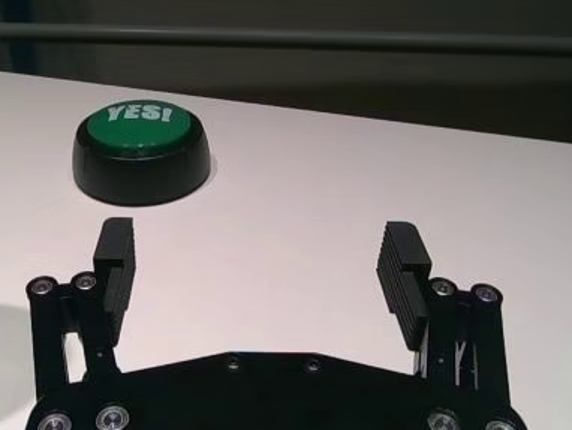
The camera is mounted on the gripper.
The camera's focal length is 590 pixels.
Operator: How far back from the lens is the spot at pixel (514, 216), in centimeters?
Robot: 36.5 cm.
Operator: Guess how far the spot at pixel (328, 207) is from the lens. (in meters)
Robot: 0.361 m.
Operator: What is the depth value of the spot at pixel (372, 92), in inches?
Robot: 39.4 in.
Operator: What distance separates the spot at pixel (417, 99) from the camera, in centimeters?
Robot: 100.6 cm.
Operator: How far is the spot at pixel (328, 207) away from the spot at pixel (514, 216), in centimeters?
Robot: 10.9 cm.
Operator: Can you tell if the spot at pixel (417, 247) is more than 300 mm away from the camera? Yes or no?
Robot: No.
